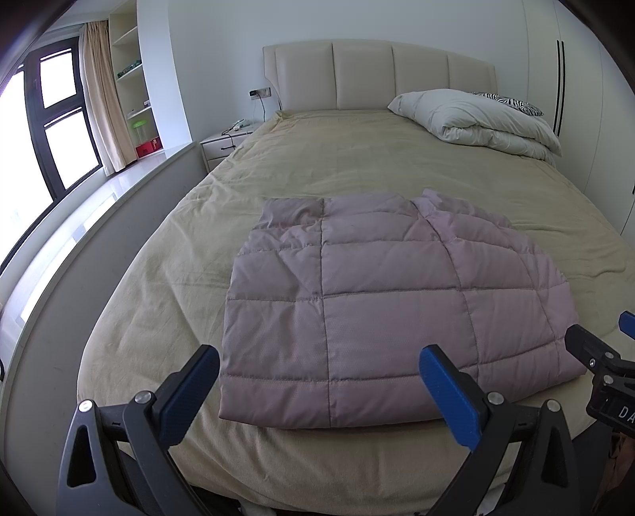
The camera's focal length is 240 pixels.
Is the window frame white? No, it's dark.
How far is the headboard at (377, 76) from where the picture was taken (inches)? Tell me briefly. Looks like 50.6 in.
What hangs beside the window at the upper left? A beige curtain.
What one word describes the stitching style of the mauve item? Quilted
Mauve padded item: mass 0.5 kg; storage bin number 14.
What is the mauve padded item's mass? The mauve padded item's mass is 0.5 kg.
